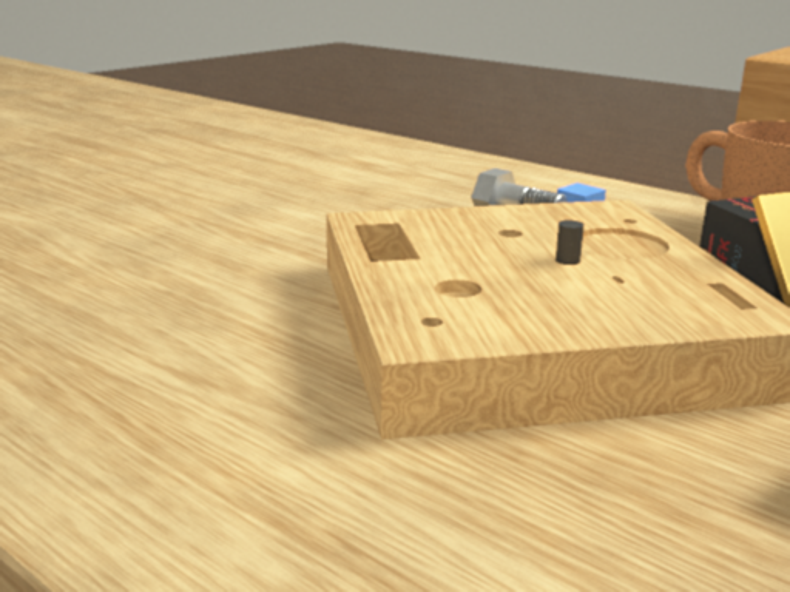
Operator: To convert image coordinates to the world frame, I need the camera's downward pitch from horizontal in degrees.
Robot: 23
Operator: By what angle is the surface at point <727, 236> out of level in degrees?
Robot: 90
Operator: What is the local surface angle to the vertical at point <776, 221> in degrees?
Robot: 37
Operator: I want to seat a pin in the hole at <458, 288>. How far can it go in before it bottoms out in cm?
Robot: 0.6
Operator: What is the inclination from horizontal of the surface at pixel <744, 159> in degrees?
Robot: 88
